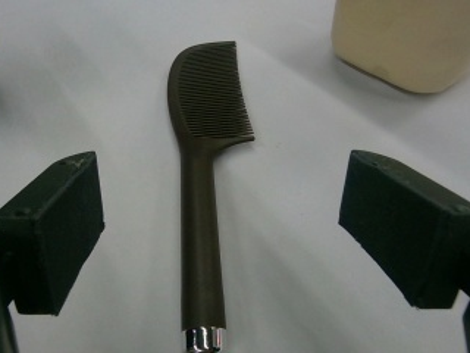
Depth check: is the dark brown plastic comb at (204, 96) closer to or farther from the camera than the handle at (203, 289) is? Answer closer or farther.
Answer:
farther
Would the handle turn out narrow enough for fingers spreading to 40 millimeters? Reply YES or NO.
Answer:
YES
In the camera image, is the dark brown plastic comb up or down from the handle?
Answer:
up
